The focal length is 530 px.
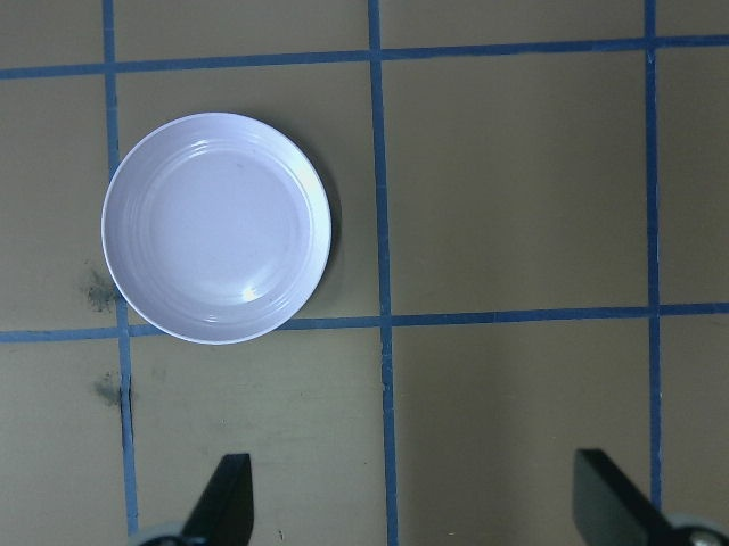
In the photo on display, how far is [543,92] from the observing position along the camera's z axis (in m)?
0.47

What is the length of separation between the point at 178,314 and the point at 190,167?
0.13m

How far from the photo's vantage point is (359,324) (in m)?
0.48

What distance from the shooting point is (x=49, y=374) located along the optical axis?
1.587 feet

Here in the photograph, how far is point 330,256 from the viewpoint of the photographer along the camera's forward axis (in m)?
0.47

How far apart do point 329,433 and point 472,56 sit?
36.3 centimetres

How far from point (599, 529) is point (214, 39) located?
1.571 ft

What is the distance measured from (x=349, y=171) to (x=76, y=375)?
1.026 feet

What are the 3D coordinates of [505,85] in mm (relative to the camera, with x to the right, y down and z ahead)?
(119, -163, 467)

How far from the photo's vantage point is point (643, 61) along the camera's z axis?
1.521 ft

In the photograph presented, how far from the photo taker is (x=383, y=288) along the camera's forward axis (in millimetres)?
475

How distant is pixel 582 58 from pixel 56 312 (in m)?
0.53

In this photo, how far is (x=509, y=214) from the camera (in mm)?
470

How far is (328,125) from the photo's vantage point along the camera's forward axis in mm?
472

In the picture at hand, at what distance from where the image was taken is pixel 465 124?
1.538 ft

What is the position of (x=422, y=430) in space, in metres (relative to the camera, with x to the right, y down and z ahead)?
(0.046, 0.146, 0.478)

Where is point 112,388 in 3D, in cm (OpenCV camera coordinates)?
(-23.8, 10.9, 48.3)

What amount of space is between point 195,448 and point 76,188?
0.26 m
